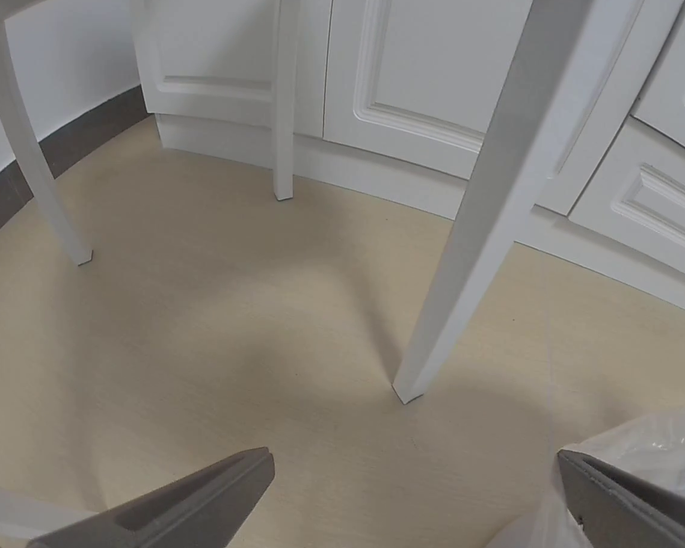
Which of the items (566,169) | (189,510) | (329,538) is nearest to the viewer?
(189,510)

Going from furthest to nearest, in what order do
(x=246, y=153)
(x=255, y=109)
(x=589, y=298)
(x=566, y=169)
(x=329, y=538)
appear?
(x=246, y=153)
(x=255, y=109)
(x=589, y=298)
(x=566, y=169)
(x=329, y=538)

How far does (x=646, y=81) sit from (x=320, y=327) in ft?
1.626

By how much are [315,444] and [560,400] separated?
0.283 m

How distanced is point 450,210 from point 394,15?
29.9 centimetres

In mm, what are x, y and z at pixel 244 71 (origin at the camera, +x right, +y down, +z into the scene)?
(-162, -312, 443)

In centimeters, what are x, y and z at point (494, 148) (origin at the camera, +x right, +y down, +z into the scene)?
(6.0, -5.3, 11.3)

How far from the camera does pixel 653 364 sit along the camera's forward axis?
1.021ft

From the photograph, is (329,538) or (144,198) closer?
(329,538)

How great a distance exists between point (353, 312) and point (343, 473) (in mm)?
179

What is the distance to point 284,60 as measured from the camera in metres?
0.355

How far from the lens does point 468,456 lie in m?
0.255

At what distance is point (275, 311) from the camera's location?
0.366 metres

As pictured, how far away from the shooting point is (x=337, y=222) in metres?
0.480

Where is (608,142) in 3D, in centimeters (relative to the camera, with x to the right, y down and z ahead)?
(33.5, -18.4, 30.0)

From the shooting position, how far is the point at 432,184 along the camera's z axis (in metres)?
0.470

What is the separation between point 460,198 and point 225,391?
0.421m

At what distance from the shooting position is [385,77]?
0.382 m

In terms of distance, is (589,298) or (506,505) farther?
(589,298)

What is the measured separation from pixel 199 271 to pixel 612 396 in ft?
1.858

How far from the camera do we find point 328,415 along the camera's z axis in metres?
0.286

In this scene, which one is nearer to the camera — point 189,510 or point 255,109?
point 189,510

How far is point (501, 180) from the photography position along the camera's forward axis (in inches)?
4.52
